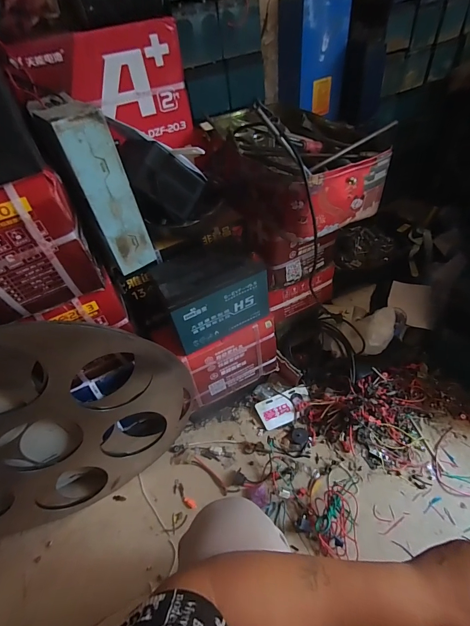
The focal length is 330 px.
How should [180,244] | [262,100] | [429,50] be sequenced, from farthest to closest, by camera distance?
1. [429,50]
2. [262,100]
3. [180,244]

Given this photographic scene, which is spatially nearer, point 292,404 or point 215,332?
point 215,332

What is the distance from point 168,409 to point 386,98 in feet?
3.440

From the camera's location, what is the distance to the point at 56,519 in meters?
0.822

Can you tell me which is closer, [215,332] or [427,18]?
[215,332]

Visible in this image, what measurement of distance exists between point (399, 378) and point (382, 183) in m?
0.568

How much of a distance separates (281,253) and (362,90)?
536 millimetres

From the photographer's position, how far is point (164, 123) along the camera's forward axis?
718 mm

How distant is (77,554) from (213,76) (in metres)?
1.144

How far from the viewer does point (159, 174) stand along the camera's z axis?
0.555 m

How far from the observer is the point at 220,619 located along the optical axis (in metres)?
0.262

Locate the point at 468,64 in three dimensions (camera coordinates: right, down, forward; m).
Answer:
(0.691, -0.734, 0.963)

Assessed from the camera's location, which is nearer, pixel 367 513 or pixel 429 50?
pixel 367 513

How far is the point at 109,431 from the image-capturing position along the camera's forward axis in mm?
740

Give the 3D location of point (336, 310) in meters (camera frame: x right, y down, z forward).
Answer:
(0.322, -0.008, 1.021)

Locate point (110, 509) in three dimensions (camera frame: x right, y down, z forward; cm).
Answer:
(-31.6, 50.2, 82.6)

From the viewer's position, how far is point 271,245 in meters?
0.710

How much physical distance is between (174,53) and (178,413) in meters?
0.781

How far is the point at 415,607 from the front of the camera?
0.277m

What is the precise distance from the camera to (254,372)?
87.0 centimetres

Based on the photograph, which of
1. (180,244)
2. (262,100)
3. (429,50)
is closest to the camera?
(180,244)

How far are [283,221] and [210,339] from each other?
29.8cm

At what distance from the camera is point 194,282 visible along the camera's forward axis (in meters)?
0.633
